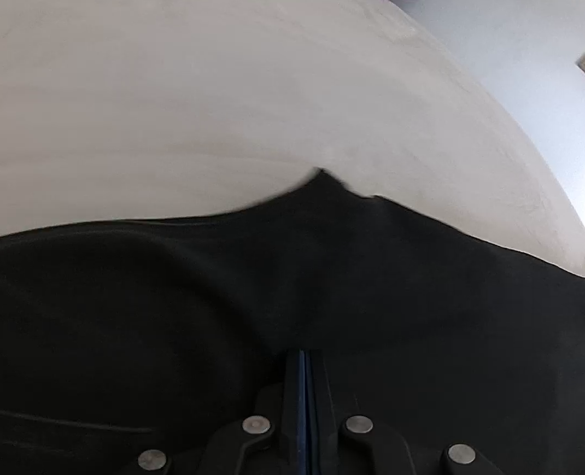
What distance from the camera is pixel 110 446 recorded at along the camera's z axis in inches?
2.57

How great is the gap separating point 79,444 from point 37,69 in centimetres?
19.2

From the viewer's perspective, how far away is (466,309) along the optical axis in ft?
0.48

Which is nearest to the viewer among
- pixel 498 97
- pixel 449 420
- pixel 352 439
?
pixel 352 439

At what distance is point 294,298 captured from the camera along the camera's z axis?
0.370 ft

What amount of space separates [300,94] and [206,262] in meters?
0.15

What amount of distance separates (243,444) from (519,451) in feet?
0.49

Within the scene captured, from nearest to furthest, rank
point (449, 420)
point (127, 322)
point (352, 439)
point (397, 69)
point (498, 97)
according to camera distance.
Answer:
1. point (352, 439)
2. point (127, 322)
3. point (449, 420)
4. point (397, 69)
5. point (498, 97)

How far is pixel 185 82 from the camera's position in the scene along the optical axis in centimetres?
16.6

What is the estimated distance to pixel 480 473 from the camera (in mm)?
47

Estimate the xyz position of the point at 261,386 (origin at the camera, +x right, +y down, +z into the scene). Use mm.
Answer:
(-10, 45, 94)

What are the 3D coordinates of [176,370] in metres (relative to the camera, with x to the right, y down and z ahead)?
(-0.033, 0.037, 0.085)

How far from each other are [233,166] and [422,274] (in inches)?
3.88

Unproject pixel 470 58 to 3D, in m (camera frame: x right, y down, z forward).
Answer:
(0.875, -0.909, 1.308)

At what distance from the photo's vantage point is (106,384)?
2.91 inches

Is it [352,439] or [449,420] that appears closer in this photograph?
[352,439]

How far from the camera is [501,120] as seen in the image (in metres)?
0.45

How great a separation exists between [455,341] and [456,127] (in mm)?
257

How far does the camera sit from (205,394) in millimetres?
85

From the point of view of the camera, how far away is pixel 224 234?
4.49 inches

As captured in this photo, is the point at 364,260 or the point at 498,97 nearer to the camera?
the point at 364,260

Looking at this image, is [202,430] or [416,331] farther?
[416,331]

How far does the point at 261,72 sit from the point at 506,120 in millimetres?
494
